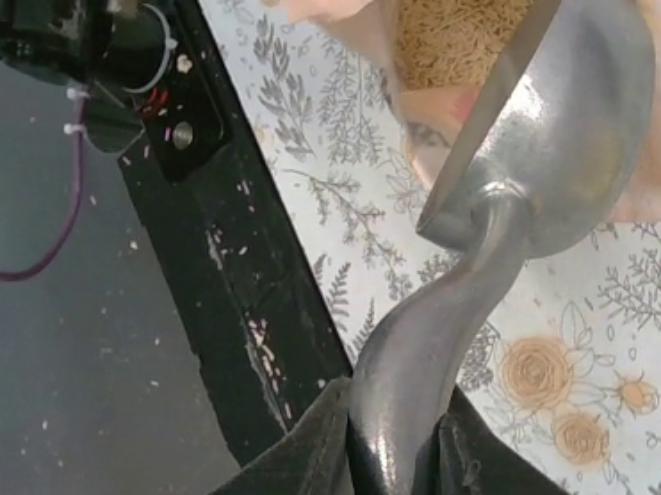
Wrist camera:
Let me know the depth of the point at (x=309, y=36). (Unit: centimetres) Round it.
Roughly 48 centimetres.

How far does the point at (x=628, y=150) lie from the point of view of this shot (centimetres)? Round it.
Estimated at 16 centimetres.

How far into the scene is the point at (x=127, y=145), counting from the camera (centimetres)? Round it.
Its depth is about 58 centimetres.

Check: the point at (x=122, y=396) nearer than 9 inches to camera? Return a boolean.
False

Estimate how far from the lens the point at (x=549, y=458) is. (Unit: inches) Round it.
Looks like 14 inches.

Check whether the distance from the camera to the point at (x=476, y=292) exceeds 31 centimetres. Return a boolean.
False

